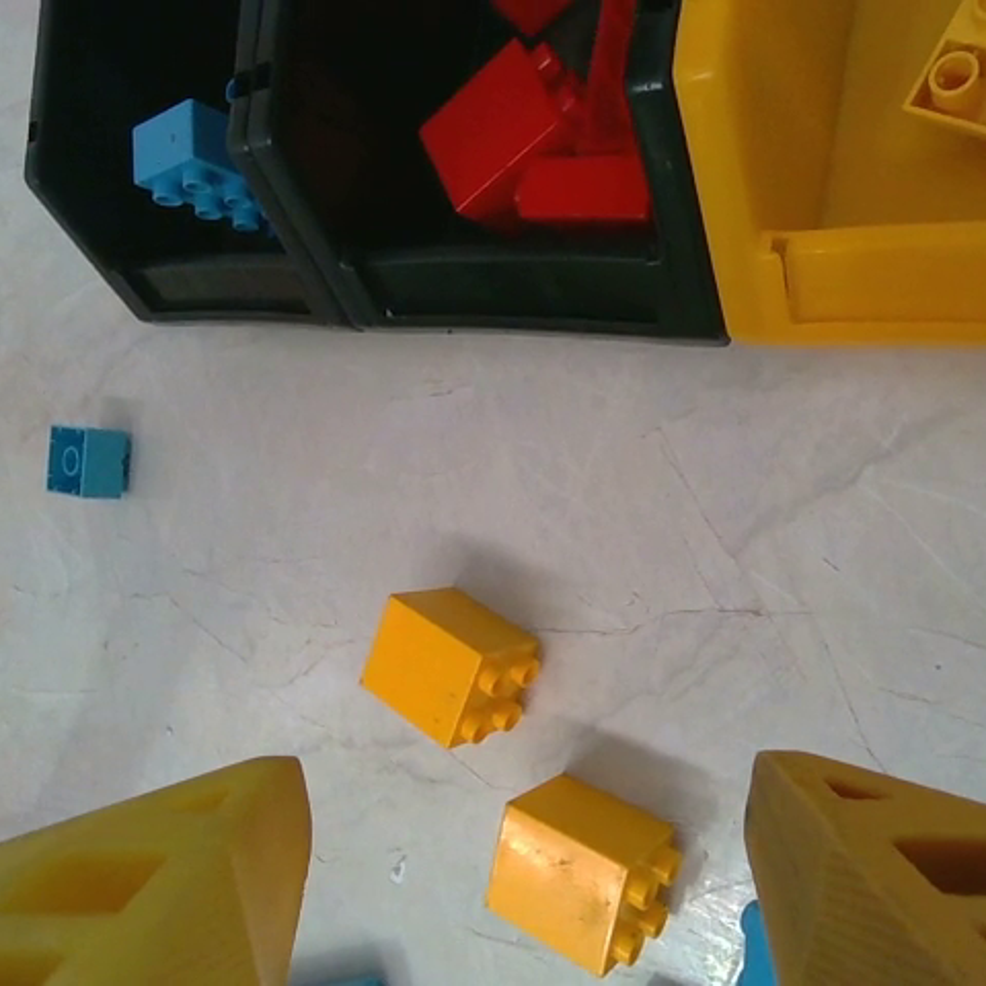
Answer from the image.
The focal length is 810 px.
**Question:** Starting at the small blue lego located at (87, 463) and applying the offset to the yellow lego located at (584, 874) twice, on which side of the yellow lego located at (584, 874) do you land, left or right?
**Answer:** right

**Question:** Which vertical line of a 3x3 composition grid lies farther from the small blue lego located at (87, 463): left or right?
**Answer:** right

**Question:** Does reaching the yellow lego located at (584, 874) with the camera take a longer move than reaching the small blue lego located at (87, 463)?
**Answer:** no

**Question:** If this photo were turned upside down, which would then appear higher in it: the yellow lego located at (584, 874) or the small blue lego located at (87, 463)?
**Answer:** the yellow lego

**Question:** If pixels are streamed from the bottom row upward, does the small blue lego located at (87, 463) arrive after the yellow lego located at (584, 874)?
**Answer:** yes

